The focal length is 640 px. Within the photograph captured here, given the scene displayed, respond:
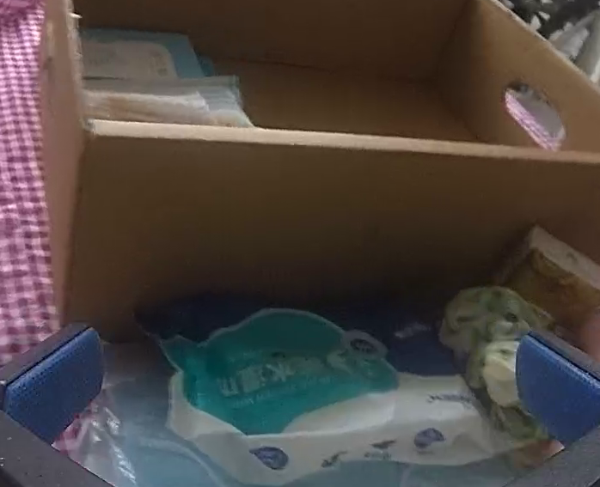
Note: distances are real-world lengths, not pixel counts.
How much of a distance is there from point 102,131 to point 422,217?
6.03 inches

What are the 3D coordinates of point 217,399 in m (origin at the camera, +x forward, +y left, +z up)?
(0.223, 0.029, -0.056)

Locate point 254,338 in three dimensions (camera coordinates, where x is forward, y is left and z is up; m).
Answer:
(0.257, 0.018, -0.038)

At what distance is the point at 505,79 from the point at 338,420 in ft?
1.263

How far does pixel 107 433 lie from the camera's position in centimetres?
23.4

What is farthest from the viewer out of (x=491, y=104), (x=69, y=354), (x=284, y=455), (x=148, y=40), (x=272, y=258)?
(x=491, y=104)

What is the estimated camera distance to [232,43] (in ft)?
1.624

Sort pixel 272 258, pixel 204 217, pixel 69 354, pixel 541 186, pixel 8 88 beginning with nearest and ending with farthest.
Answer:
pixel 69 354 < pixel 204 217 < pixel 272 258 < pixel 541 186 < pixel 8 88

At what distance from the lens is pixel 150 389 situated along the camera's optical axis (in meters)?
0.257

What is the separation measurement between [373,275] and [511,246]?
0.087m

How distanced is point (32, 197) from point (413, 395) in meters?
0.223

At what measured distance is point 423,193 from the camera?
0.281 meters

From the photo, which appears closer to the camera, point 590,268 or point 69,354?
point 69,354

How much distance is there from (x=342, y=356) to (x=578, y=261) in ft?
0.496

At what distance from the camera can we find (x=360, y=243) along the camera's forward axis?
0.289 meters

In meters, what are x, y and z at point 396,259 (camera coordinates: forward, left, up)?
(0.309, -0.046, -0.008)

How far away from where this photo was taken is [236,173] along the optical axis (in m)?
0.235

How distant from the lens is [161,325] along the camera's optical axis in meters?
0.257

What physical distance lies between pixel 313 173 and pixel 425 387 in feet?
0.316

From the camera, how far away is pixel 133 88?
1.293ft

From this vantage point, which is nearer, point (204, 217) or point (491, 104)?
point (204, 217)

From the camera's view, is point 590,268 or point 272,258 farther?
point 590,268

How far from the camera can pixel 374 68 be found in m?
0.563
